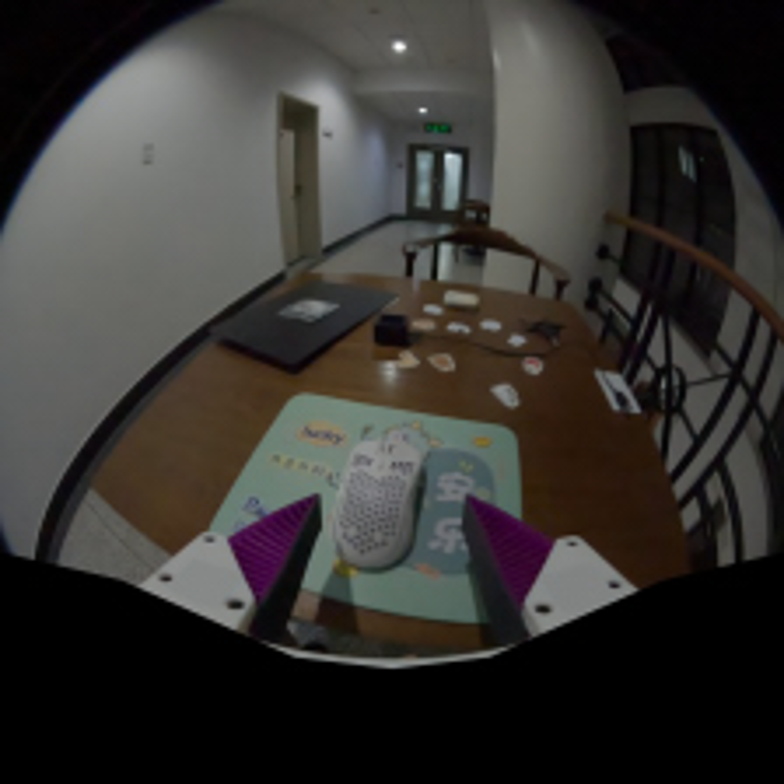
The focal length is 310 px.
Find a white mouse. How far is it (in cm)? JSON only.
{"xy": [372, 519], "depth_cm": 20.9}
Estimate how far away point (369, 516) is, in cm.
21.0
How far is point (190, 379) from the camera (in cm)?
39.1
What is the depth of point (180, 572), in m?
0.068
